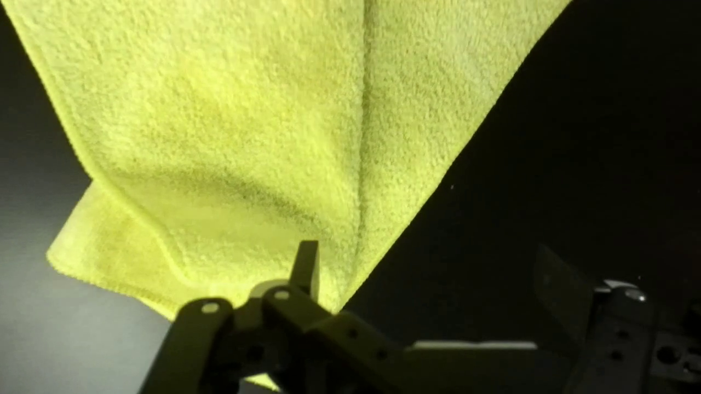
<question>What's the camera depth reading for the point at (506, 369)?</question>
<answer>8.9 cm</answer>
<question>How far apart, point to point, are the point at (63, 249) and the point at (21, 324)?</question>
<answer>6.2 cm</answer>
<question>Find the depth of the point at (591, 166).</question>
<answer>24.6 cm</answer>
